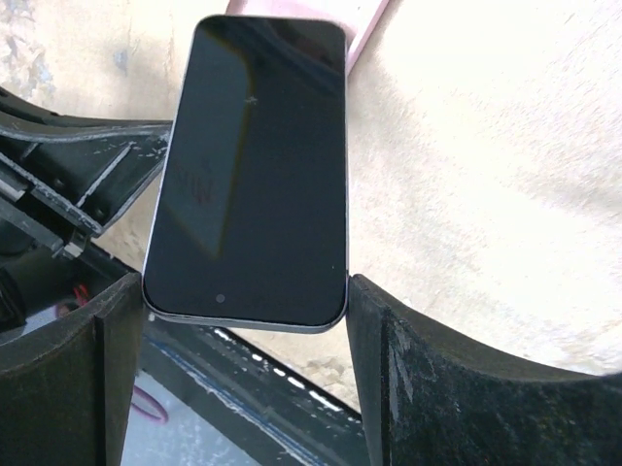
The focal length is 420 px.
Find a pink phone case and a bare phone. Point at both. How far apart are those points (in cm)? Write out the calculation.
Pink phone case: at (356, 21), depth: about 19.7 cm
Bare phone: at (247, 267), depth: about 14.1 cm
Difference across the image: about 12.3 cm
Depth difference = 19.7 - 14.1 = 5.6 cm
Straight-line distance = sqrt(difference across the image^2 + depth difference^2) = sqrt(12.3^2 + 5.6^2) = 13.5 cm
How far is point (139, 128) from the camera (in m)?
0.247
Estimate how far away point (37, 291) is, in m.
0.404
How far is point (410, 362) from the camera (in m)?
0.089
